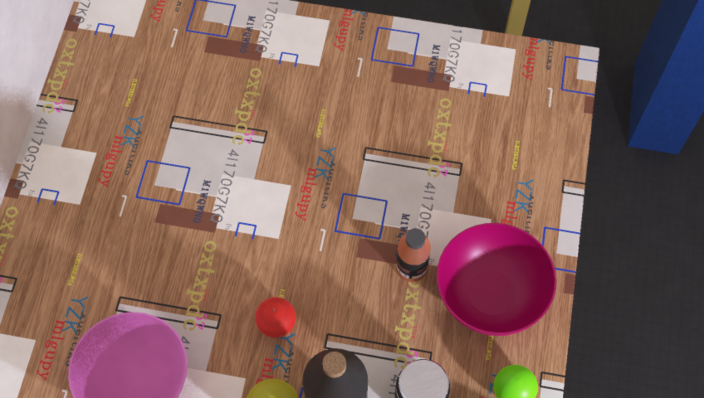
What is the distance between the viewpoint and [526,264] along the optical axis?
175.1 cm

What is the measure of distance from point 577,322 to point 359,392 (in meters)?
1.36

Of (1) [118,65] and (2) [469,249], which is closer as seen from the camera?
(2) [469,249]

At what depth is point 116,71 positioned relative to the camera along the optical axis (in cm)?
193.6

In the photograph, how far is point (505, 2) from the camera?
3.10m

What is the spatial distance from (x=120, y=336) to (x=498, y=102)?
0.76 meters

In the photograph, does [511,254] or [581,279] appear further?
[581,279]

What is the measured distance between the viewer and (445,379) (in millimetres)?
1597

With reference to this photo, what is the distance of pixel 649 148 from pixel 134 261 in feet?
5.27

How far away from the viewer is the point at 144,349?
67.24 inches

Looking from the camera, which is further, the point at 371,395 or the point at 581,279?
the point at 581,279

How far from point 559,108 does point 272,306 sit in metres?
0.63

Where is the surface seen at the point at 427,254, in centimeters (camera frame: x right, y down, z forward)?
(11.8, 8.6, 168.9)

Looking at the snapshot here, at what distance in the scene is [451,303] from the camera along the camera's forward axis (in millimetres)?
1718

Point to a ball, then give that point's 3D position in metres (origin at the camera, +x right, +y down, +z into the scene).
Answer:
[515,383], at (0.245, 0.276, 1.624)

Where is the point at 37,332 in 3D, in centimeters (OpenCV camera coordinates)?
(-50.0, 21.4, 172.8)

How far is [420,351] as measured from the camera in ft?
5.62

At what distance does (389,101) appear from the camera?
191.0 cm
